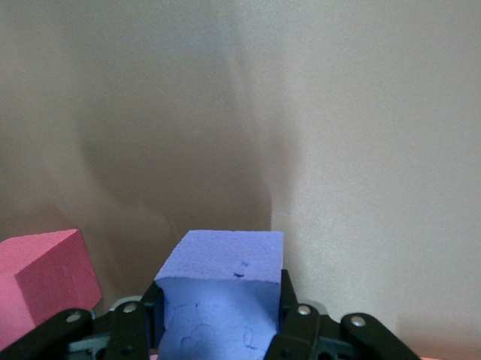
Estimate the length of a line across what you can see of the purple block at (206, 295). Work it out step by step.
True size ≈ 5.1 cm
Endpoints: (164, 295), (279, 295)
Size in the image = 279 − 164 = 115 px
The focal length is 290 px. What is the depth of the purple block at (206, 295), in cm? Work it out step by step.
Depth = focal length × true size ÷ size in the image = 290 × 5.1 ÷ 115 = 12.9 cm
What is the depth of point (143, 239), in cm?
21.4
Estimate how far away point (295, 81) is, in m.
0.181
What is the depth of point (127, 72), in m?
0.185
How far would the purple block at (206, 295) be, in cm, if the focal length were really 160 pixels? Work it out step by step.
Depth = focal length × true size ÷ size in the image = 160 × 5.1 ÷ 115 = 7.1 cm
